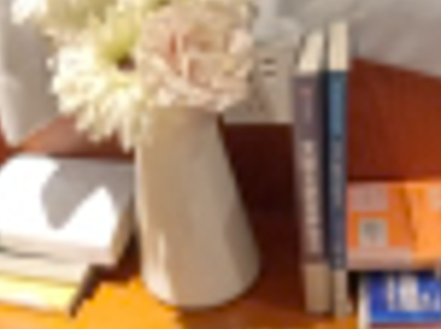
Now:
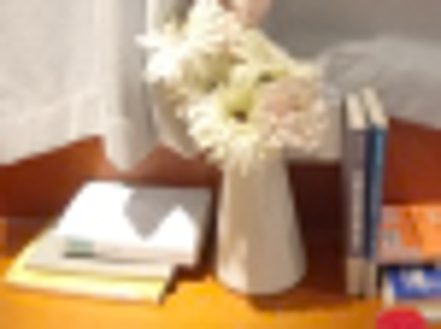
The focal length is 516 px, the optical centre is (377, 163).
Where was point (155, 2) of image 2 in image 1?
out of view
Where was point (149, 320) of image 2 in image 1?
out of view
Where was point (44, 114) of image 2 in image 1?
out of view
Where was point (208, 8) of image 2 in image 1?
out of view
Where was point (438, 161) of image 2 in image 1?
out of view
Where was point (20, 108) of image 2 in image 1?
out of view
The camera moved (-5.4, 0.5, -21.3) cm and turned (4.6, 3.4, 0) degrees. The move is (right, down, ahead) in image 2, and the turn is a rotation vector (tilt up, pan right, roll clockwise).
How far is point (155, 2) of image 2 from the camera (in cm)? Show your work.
Match in image 1: out of view, so can't triangulate
Depth by eye ≈ 53.1 cm
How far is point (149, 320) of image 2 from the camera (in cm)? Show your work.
Match in image 1: out of view, so can't triangulate
Depth by eye ≈ 59.6 cm
